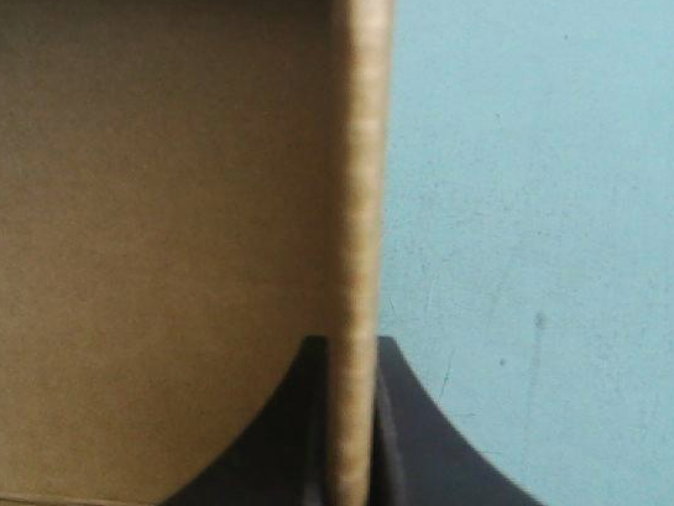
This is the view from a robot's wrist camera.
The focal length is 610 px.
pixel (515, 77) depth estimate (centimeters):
44.1
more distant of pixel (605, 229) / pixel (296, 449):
pixel (605, 229)
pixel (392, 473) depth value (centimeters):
7.9
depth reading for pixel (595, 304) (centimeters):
40.5
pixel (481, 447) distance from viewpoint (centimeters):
37.7
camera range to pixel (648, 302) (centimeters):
40.8
